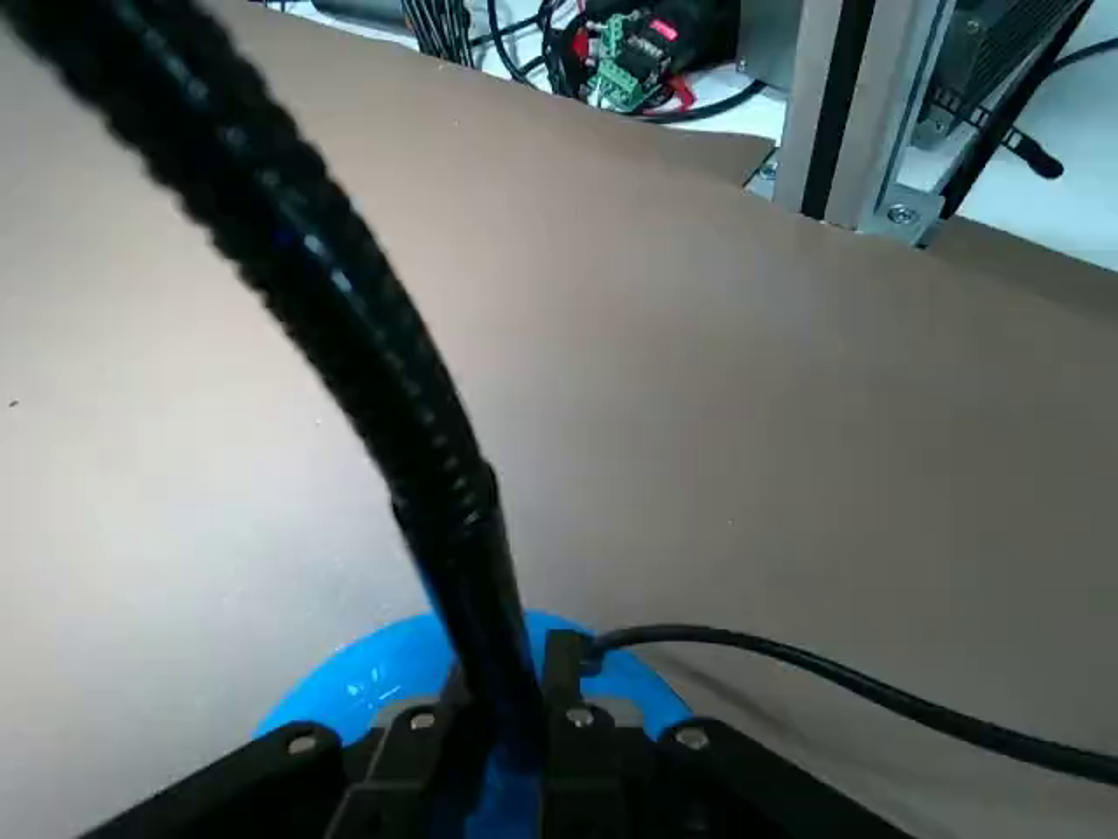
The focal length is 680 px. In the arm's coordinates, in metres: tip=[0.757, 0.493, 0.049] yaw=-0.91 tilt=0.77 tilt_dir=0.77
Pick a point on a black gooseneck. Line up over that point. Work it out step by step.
Black gooseneck: pixel (411, 387)
Spot straight below the gripper: (524, 659)
Error right in the picture ~ 0.008 m, ignoring height (the point only appears left of the landing spot because of the viewpoint)
Error up in the picture ~ -0.014 m, ignoring height (the point only appears above the landing spot because of the viewpoint)
Picture right, in the arm's axes = (cos(yaw), sin(yaw)) = (cos(-0.91), sin(-0.91)) = (0.614, -0.790)
Picture up, in the arm's axes = (-sin(yaw), cos(yaw)) = (0.790, 0.614)
Move = error right * picture right + error up * picture up = 0.008 * (0.614, -0.790) + (-0.014) * (0.790, 0.614) = (-0.006, -0.015) m
New position = tip + move = (0.757, 0.493) + (-0.006, -0.015) = (0.751, 0.478) m
Length of the move = sqrt((-0.006)**2 + (-0.015)**2) = 0.016 m
Lined up to begin with (within 0.02 m)? 0.016 < 0.02, so yes
